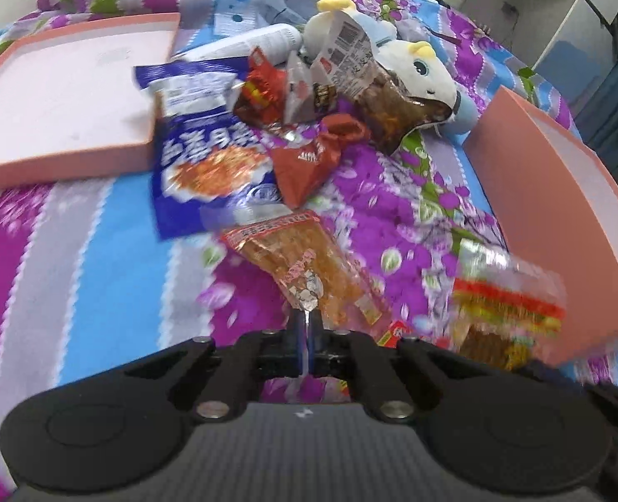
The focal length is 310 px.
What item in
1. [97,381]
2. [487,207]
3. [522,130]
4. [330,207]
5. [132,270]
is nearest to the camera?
[97,381]

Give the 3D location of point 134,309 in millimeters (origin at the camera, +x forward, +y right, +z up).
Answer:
(168, -107, -37)

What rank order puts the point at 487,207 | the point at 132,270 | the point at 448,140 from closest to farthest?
1. the point at 132,270
2. the point at 487,207
3. the point at 448,140

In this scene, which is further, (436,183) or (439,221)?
(436,183)

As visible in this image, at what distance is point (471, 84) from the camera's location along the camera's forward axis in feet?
1.897

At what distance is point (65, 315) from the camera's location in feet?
0.491

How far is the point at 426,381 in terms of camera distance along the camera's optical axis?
0.239 ft

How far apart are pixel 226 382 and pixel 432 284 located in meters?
0.219

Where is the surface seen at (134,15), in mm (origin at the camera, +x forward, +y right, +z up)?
(348, -294, 396)

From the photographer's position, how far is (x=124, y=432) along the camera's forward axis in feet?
0.153

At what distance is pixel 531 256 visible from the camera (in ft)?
0.880

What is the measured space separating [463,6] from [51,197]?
7.449 feet

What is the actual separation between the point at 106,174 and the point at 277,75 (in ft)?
0.652

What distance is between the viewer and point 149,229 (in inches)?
7.96

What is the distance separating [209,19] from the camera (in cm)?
38.3

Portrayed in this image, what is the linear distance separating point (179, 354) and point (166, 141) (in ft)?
0.634

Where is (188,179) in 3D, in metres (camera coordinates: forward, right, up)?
(0.226, -0.094, 0.056)

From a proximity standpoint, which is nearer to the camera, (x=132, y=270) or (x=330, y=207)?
(x=132, y=270)

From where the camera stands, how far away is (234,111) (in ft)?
0.898

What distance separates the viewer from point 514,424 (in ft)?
0.158

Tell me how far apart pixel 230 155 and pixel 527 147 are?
32.2 cm

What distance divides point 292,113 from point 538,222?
28.1 centimetres
